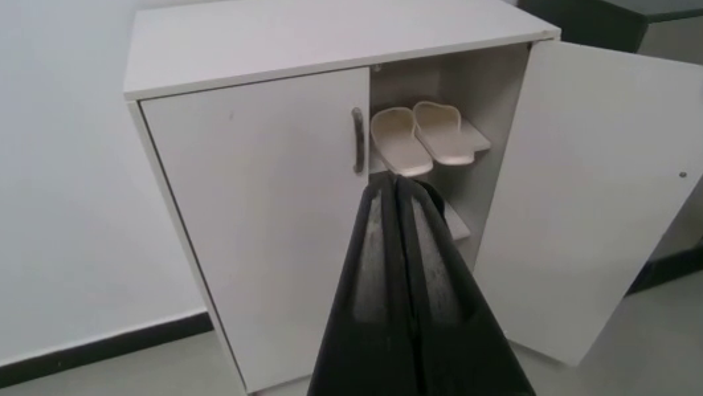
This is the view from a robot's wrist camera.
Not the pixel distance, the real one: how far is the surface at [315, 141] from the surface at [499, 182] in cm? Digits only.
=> 33.7
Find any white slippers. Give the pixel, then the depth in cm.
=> [429, 137], 72.4 cm
